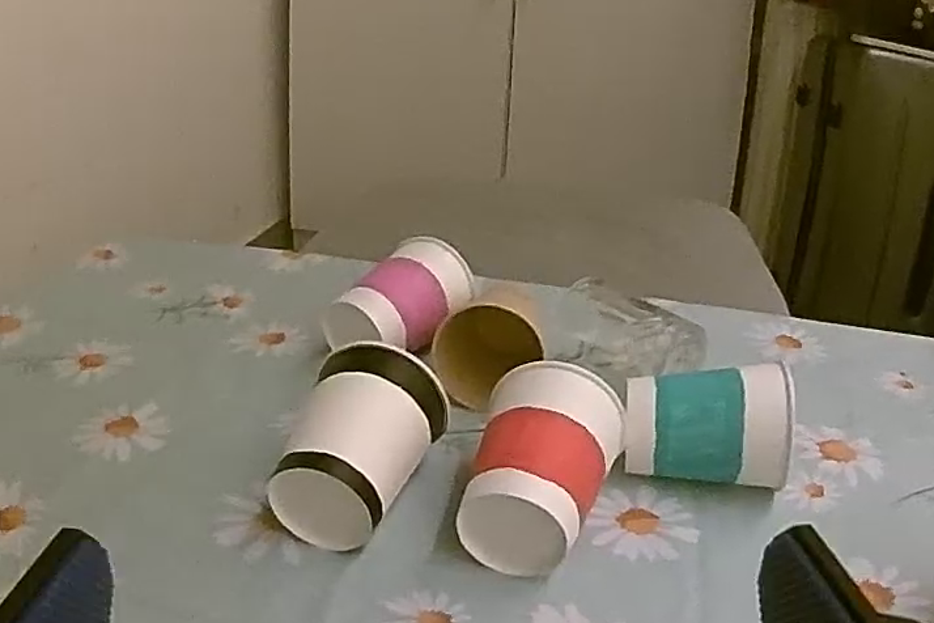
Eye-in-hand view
What is the longest measurement of the red-banded cup at x=552, y=443? Roughly is fine.
Answer: The physical length of the red-banded cup at x=552, y=443 comes to roughly 11 cm.
Grasp planning: width of the red-banded cup at x=552, y=443? Roughly is fine.
Answer: To grasp the red-banded cup at x=552, y=443, the gripper must open about 6 cm.
Planning a pinch grasp on the black-banded white cup at x=370, y=426: how wide is it? Roughly is fine.
Answer: The span of the black-banded white cup at x=370, y=426 from edge to edge is 6 cm.
For this image, determine the depth of the teal-banded cup at x=704, y=426. Roughly is fine.
Answer: The distance between the camera and the teal-banded cup at x=704, y=426 comes out to 40 cm.
Determine the distance from the black-banded white cup at x=370, y=426 to the teal-banded cup at x=704, y=426. Roughly is fine.
Answer: Measured in 3D, the distance from the black-banded white cup at x=370, y=426 to the teal-banded cup at x=704, y=426 is 17 cm.
From where this photo was taken, how far away is the black-banded white cup at x=370, y=426? Roughly is fine.
Answer: The black-banded white cup at x=370, y=426 lies at roughly 38 cm from the camera.
longest dimension the black-banded white cup at x=370, y=426
Roughly is fine.
Answer: The estimated length of the black-banded white cup at x=370, y=426 is 11 cm.
